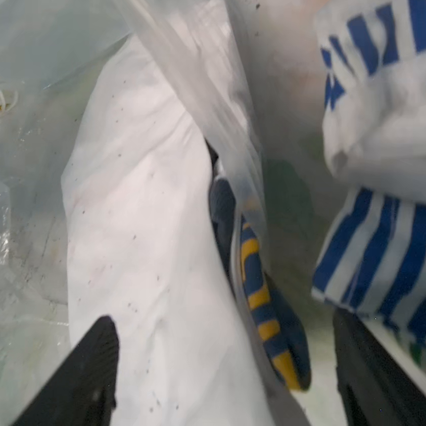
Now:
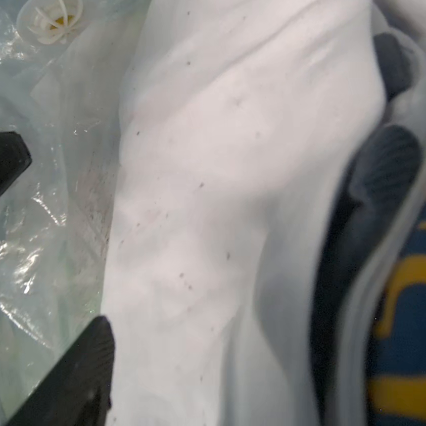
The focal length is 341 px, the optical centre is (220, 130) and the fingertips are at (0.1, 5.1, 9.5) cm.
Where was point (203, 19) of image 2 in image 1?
[127, 125]
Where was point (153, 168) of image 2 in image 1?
[97, 234]
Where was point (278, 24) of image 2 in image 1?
[174, 125]
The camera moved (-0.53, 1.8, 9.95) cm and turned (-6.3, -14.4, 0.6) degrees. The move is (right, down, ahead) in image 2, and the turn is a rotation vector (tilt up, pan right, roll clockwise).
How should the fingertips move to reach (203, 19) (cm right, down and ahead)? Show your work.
In image 1: (127, 125)
Lens distortion: small, but non-square pixels can throw off triangulation
Depth by eye ≈ 15.9 cm
Right of the camera ≈ -0.8 cm
Down from the camera ≈ -4.8 cm
Offset = (right, down, depth) − fingertips = (-0.8, -4.8, 15.9) − (0.1, 5.1, 9.5) = (-0.9, -9.9, 6.4) cm
If I closed now, would that point be between the fingertips? no
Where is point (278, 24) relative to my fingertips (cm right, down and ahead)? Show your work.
In image 1: (174, 125)
Lens distortion: small, but non-square pixels can throw off triangulation
Depth by eye ≈ 12.1 cm
Right of the camera ≈ 2.0 cm
Down from the camera ≈ -3.5 cm
Offset = (right, down, depth) − fingertips = (2.0, -3.5, 12.1) − (0.1, 5.1, 9.5) = (1.9, -8.6, 2.6) cm
If I closed now, would that point be between the fingertips? no
